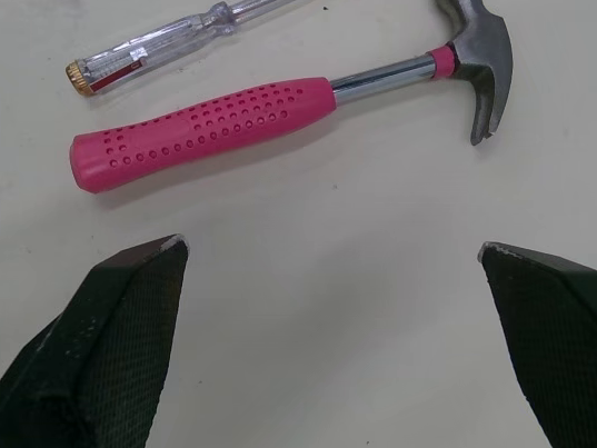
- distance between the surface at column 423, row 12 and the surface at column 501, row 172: 7.9 centimeters
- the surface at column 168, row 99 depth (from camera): 17.5 centimeters
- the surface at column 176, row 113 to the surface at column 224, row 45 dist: 4.0 centimeters
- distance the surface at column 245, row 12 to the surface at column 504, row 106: 11.4 centimeters
